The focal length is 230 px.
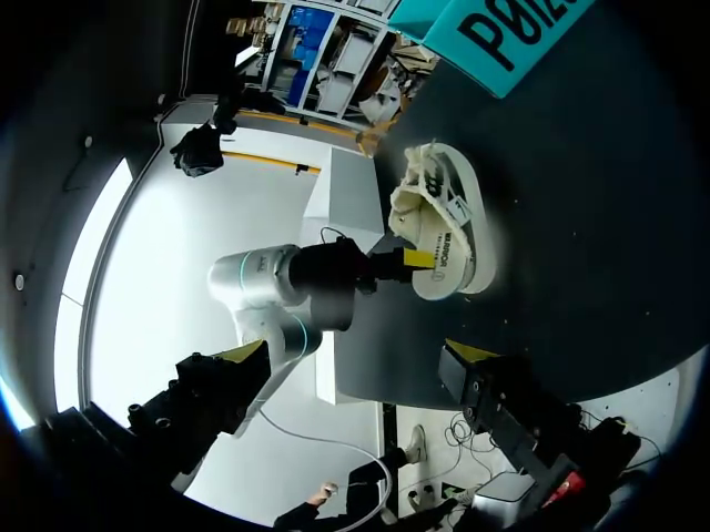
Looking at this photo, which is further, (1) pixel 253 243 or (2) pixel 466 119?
(1) pixel 253 243

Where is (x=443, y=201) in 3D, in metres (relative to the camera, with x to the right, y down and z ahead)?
(0.104, -0.075, 0.263)

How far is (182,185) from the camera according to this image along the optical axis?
1568mm

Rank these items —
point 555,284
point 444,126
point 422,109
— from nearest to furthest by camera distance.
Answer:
point 555,284
point 444,126
point 422,109

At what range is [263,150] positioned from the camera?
2007mm

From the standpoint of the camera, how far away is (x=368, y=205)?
57.7 centimetres

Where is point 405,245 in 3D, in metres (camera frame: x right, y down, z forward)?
(0.100, -0.036, 0.471)

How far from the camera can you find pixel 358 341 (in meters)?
0.610

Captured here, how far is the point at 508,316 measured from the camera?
0.753 feet

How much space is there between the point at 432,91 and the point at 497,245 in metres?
0.403

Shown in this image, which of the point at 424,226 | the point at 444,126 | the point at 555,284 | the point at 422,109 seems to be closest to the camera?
the point at 555,284

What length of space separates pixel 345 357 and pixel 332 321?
0.449 meters

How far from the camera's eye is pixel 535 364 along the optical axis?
7.08 inches

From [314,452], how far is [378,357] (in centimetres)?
140.6

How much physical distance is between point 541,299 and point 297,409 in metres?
1.635

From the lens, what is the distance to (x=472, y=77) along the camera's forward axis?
9.04 inches

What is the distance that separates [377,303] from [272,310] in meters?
0.264

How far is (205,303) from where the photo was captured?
137.0cm

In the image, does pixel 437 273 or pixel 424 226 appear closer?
pixel 437 273

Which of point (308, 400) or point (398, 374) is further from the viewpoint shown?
point (308, 400)

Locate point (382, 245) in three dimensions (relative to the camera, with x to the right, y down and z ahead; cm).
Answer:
(6.2, -4.3, 56.7)

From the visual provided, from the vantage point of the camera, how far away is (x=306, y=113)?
201.7 centimetres

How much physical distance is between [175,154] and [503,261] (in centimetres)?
183.6
